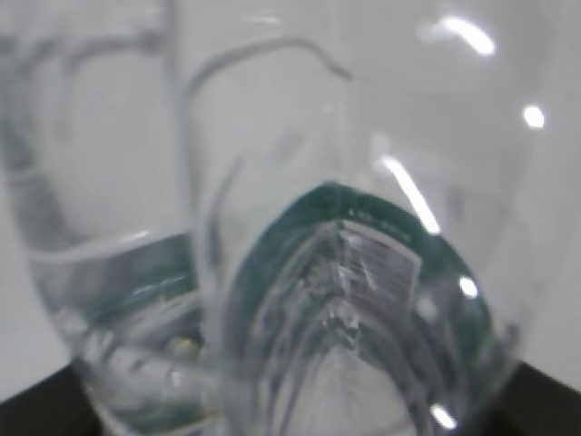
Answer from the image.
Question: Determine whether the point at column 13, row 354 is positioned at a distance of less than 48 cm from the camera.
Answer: Yes.

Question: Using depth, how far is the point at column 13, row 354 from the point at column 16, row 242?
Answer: It's about 7.0 cm.

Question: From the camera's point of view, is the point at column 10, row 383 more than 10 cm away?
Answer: Yes.

